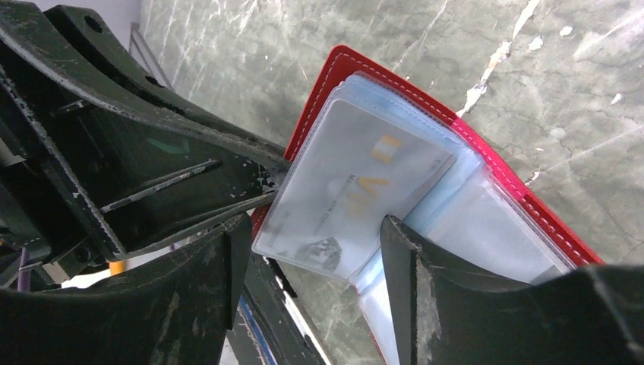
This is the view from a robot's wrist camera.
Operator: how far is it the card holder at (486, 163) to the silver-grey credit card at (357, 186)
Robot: 4.9 centimeters
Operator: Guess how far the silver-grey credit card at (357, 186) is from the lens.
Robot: 13.3 centimeters
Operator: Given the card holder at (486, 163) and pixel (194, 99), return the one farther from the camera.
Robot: Pixel (194, 99)
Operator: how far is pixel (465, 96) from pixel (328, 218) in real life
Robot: 7.5 centimeters
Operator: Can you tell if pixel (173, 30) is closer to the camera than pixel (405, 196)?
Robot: No
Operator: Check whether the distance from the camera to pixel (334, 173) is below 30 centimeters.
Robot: Yes
